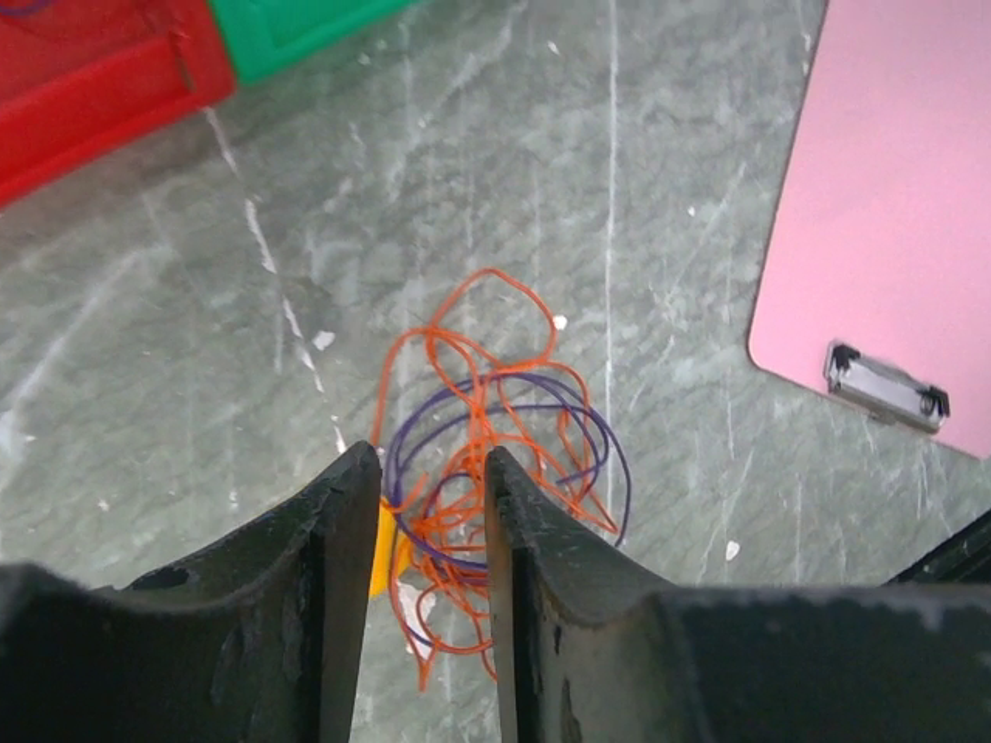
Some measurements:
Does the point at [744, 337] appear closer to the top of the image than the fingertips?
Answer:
yes
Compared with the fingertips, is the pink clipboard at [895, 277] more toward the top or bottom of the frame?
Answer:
top
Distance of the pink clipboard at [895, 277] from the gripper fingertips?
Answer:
373 mm
